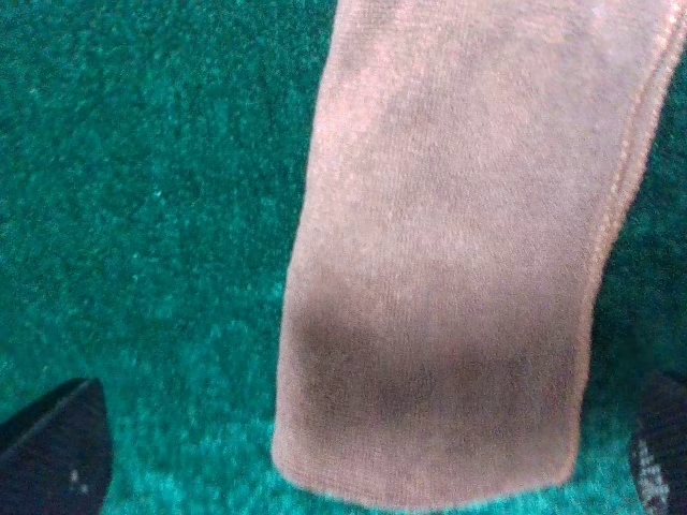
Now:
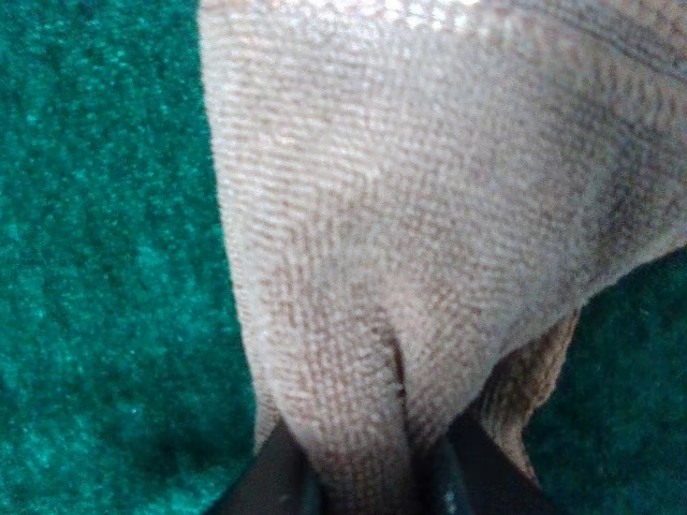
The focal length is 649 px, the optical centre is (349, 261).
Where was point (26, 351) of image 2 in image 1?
[209, 157]
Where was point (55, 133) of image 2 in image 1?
[248, 14]
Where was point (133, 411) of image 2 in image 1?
[268, 205]
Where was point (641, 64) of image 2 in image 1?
out of view
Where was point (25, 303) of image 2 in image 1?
[213, 123]
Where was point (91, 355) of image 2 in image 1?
[248, 163]
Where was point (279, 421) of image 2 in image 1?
on the gripper
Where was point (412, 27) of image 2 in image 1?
out of view
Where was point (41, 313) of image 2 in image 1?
[222, 132]
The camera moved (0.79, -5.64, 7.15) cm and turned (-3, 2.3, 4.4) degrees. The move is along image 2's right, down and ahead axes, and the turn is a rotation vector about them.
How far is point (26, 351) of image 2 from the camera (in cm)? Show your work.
Same point in image 1: (209, 157)
Lens distortion: small
Without the rotation = (209, 157) rotated by (3, -2.3, -4.4) degrees = (171, 133)
Shift in y = 133 - 351 = -218 px
Pixels from centre = 133 - 261 = -128 px
Depth = (focal length * move down - pixels from centre * move ahead) / shift = (649 * (-5.64) - (-128) * 7.15) / (-218) = (-3660.36 - (-915.2)) / (-218) = -2745.16 / (-218) = 12.6 cm
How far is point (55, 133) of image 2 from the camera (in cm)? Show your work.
Same point in image 1: (248, 14)
Lens distortion: small
Without the rotation = (248, 14) rotated by (3, -2.3, -4.4) degrees = (198, -18)
Shift in y = -18 - 133 = -151 px
Pixels from centre = -18 - 261 = -279 px
Depth = (focal length * move down - pixels from centre * move ahead) / shift = (649 * (-5.64) - (-279) * 7.15) / (-151) = (-3660.36 - (-1994.85)) / (-151) = -1665.51 / (-151) = 11.0 cm
